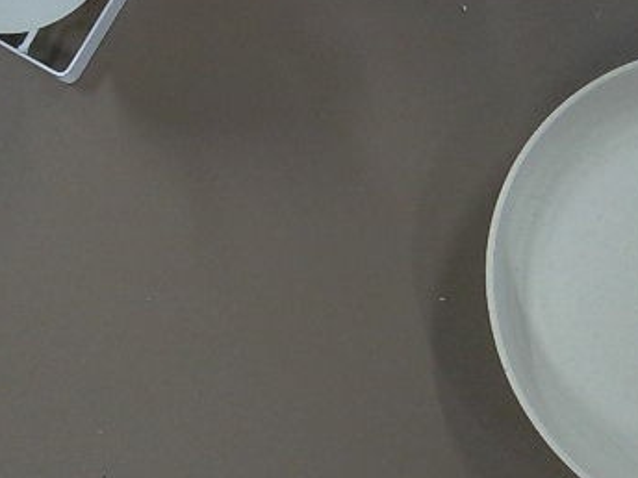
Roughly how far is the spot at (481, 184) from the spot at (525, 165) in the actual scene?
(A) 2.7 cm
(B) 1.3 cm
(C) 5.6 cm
(A)
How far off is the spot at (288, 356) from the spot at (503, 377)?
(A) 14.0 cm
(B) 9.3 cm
(B)
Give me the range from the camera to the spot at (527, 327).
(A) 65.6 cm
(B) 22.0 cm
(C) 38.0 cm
(C)
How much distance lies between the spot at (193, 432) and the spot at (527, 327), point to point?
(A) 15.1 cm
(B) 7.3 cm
(A)
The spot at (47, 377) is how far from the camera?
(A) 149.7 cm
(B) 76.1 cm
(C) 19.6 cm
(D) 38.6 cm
(D)
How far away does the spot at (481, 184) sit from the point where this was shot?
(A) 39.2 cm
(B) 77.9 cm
(A)
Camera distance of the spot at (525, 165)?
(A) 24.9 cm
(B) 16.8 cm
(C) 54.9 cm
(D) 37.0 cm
(D)
